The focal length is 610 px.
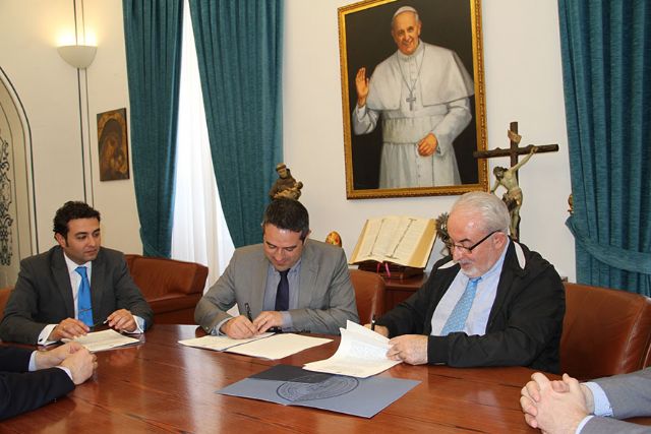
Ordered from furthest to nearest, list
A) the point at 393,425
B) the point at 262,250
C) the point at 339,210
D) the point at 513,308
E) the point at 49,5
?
the point at 49,5
the point at 339,210
the point at 262,250
the point at 513,308
the point at 393,425

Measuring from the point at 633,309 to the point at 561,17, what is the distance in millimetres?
2174

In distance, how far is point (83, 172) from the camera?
24.0 feet

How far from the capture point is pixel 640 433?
4.41 ft

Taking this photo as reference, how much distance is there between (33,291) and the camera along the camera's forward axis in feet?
10.5

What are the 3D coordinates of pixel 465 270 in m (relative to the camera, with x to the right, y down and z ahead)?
(0.57, 0.22, 2.50)

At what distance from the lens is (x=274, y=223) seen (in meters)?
2.90

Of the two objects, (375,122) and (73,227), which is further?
(375,122)

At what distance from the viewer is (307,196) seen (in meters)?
5.19

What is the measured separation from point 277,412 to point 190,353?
854mm

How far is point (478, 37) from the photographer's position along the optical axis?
4.07 m

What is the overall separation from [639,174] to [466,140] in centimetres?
114

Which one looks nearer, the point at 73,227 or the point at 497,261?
the point at 497,261

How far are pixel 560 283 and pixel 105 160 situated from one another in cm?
596

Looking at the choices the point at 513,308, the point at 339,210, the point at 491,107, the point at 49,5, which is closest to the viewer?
the point at 513,308

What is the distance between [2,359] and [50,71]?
564 cm

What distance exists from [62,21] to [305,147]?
12.6 feet

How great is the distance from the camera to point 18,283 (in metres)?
3.18

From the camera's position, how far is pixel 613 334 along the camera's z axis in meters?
2.14

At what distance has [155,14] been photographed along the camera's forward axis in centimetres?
615

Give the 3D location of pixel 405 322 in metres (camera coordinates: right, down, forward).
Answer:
(0.35, 0.47, 2.72)

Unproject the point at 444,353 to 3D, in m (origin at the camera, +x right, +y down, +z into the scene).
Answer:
(0.39, 0.45, 2.04)

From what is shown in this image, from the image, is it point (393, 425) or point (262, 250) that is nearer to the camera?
point (393, 425)
